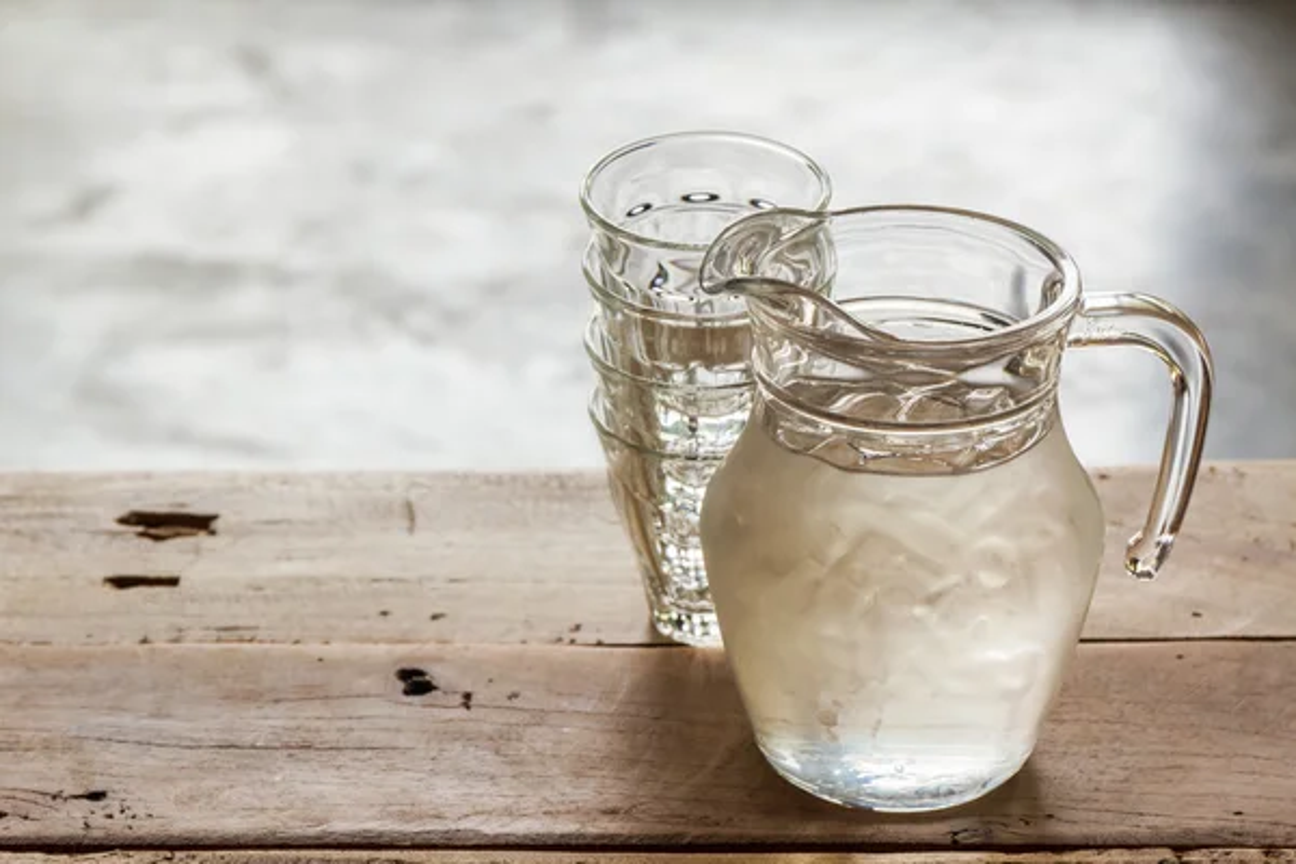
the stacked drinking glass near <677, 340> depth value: 987mm
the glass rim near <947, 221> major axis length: 118mm
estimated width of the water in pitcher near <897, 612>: 118mm
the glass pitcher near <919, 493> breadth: 148mm
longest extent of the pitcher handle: 92mm
